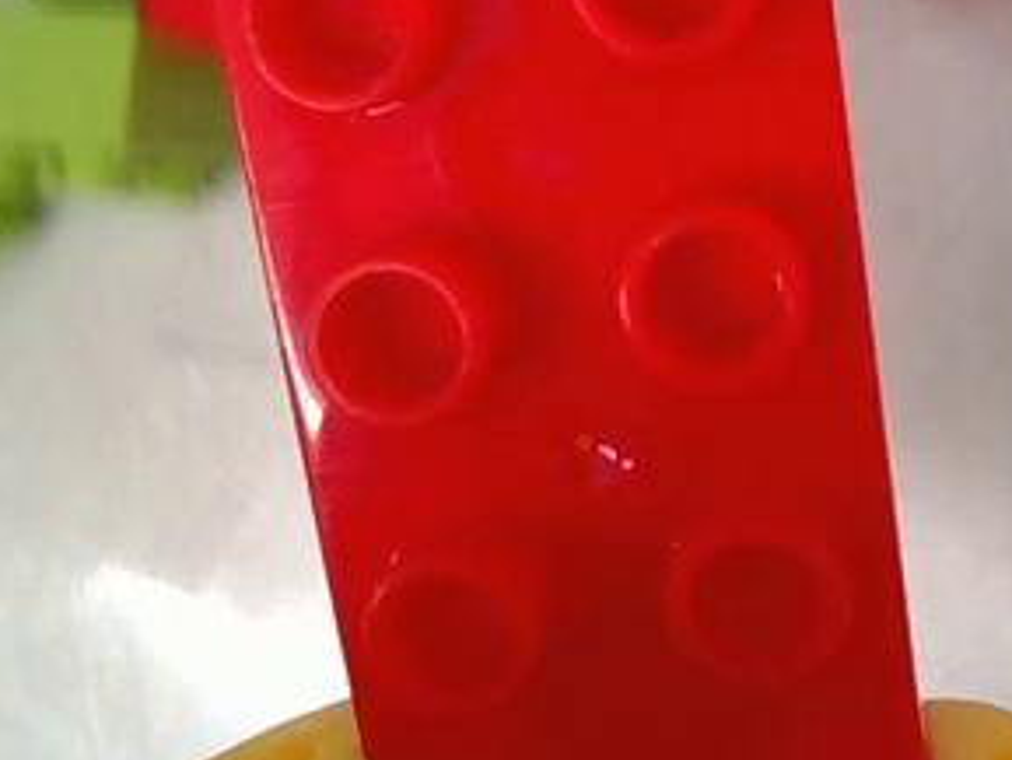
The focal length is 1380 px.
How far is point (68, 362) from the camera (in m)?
0.207
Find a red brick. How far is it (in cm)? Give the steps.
Position in the image: (593, 408)
Endpoints: (301, 450), (875, 362)
Size in pixels = √((875 − 301)² + (450 − 362)²) = 581 px
True size ≈ 3.1 cm
Distance from the camera = focal length × true size / size in pixels = 1380 × 3.1 / 581 = 7.4 cm
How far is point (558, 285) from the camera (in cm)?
7.2
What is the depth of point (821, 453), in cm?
7.2
